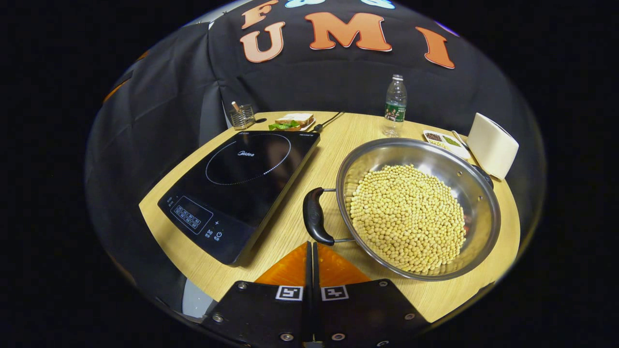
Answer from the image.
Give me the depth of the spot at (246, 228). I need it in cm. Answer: Depth: 17.7 centimetres.
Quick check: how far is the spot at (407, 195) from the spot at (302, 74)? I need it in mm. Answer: That's roughly 718 millimetres.
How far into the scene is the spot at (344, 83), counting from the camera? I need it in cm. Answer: It's roughly 55.9 centimetres from the lens.
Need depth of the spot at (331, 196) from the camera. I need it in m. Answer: It's about 0.272 metres away.
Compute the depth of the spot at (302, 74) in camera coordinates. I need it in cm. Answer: That's 58.0 centimetres.
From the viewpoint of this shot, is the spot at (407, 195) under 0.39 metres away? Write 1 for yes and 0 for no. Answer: 1
